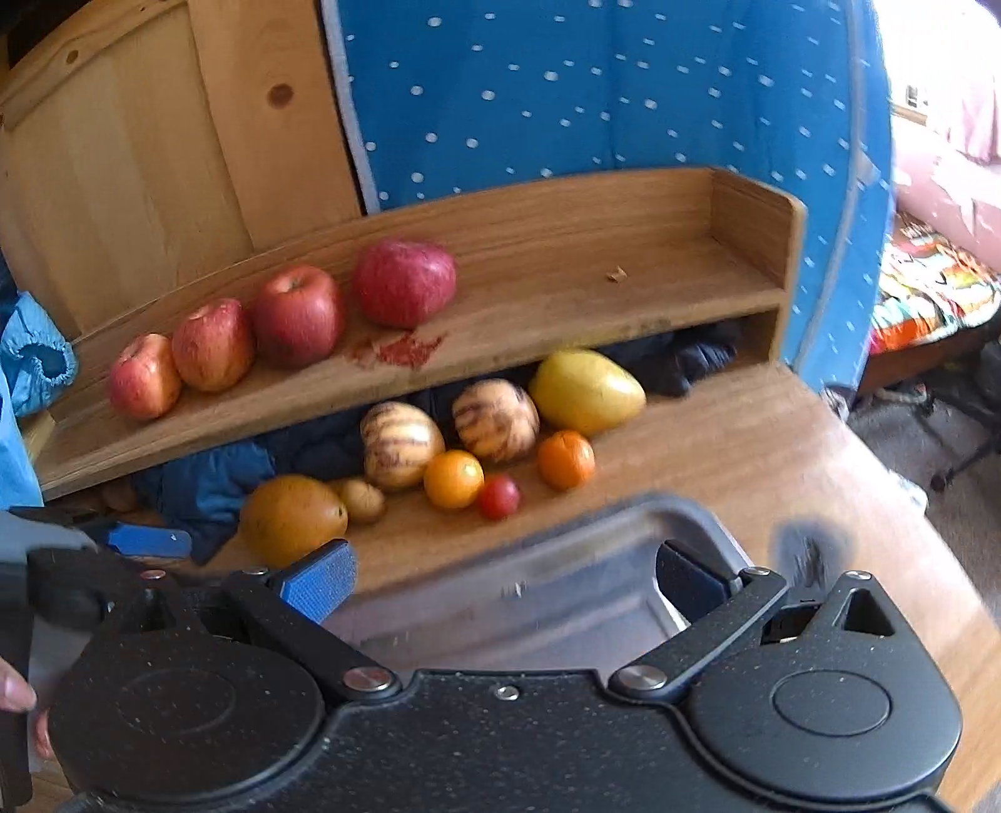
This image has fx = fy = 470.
Prompt: In a smallest-to-largest lineup, would putting the yellow fruit @ <582, 391> before the cherry tomato @ <498, 501> be a mistake?
a: yes b: no
Response: a

Prompt: When grasped by the same hand, would the cherry tomato @ <498, 501> stick out less far from the fingers than the yellow fruit @ <582, 391>?
a: no b: yes
Response: b

